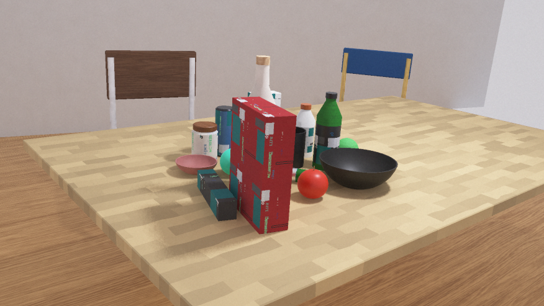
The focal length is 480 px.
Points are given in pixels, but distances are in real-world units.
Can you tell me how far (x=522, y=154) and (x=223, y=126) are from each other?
0.953m

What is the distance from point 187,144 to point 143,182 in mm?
321

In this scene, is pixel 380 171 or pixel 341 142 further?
pixel 341 142

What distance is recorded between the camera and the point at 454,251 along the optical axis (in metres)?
2.348

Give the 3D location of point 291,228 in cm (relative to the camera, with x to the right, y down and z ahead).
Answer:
(3.8, 14.5, 93.5)

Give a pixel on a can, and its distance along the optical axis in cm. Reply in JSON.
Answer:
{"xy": [223, 128], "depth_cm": 129.0}

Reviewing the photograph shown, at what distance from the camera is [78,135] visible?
1430 mm

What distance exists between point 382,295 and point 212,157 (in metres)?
1.099

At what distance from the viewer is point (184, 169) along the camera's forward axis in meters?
1.152

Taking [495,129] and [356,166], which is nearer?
[356,166]

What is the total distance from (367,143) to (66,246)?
1453 mm

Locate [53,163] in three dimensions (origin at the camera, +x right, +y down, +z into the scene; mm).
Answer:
(-540, 26, 1193)

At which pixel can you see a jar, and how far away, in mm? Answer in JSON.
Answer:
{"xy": [204, 139], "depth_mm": 1232}

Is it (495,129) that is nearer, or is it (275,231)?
(275,231)

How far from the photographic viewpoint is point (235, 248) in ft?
2.774

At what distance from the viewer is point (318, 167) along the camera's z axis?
4.153 feet

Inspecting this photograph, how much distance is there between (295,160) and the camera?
1254mm

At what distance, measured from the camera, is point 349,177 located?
1098 mm

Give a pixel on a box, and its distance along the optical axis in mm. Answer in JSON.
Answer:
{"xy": [217, 195], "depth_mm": 962}

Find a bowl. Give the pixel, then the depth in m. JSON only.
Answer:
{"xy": [195, 162], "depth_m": 1.231}

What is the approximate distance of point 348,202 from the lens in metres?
1.074
